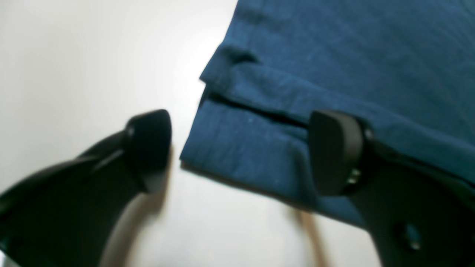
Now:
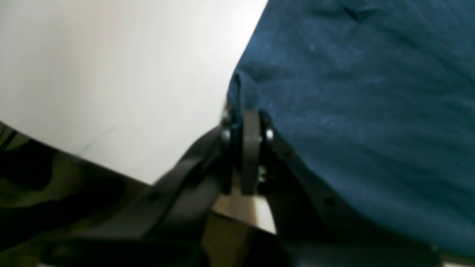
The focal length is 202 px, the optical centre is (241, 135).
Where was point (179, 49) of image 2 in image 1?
out of view
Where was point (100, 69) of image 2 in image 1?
out of view
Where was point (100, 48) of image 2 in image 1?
out of view
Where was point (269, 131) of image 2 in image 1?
moved
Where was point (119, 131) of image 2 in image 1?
out of view
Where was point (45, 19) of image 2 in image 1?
out of view
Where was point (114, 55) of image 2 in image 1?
out of view
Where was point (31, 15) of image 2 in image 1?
out of view
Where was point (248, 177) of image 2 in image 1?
moved
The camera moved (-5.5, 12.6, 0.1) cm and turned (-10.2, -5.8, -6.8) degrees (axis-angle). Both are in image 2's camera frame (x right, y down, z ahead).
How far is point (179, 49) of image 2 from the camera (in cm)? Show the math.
In image 1: out of view, so can't triangulate
Estimated depth ~ 14.3 cm
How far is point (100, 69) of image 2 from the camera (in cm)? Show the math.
In image 1: out of view, so can't triangulate
Estimated depth ~ 14.3 cm
